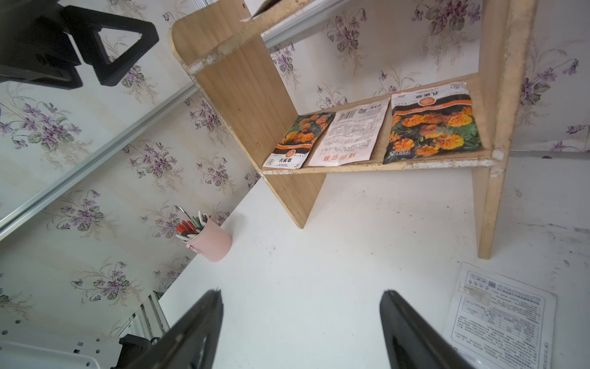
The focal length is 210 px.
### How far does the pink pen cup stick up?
10.5 centimeters

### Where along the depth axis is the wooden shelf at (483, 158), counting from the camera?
23.4 centimeters

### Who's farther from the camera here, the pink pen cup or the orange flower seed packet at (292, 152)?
the pink pen cup

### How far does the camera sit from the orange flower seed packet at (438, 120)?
29.4 centimeters

